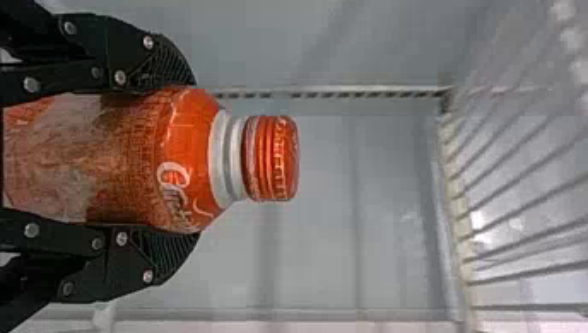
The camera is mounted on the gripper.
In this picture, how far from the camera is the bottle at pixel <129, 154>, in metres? About 0.142 metres
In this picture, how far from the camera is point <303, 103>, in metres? About 0.348 metres
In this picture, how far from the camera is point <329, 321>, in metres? About 0.291 metres
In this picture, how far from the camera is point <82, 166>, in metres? About 0.146 metres
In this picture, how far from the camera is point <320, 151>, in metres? About 0.355 metres
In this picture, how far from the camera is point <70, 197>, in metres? About 0.149 metres
